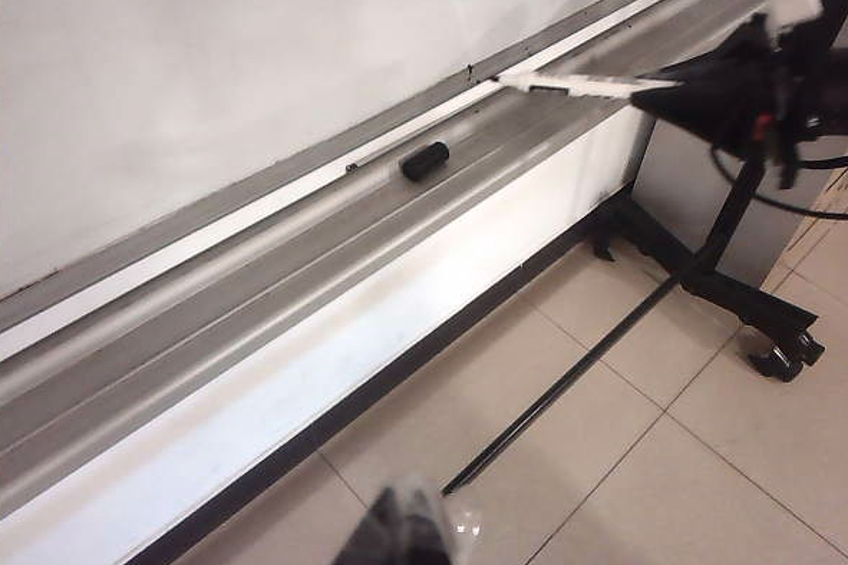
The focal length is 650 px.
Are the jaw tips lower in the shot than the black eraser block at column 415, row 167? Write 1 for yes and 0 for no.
1
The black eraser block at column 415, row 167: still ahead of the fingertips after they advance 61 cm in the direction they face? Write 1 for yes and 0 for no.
0
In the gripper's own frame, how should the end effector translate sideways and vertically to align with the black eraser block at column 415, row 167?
left 2.4 cm, then down 8.2 cm
